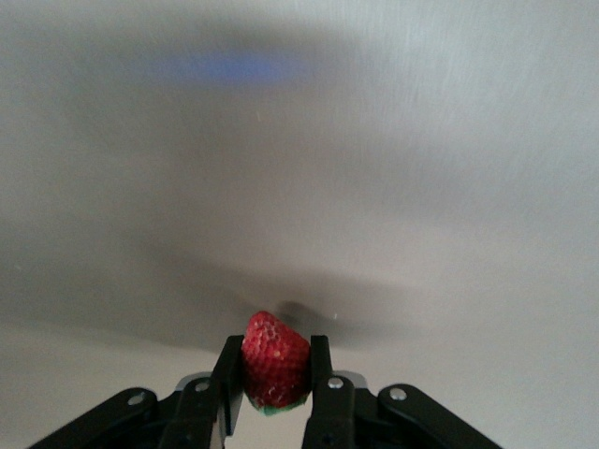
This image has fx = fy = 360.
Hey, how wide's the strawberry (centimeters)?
2.6

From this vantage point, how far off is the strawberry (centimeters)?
13.7

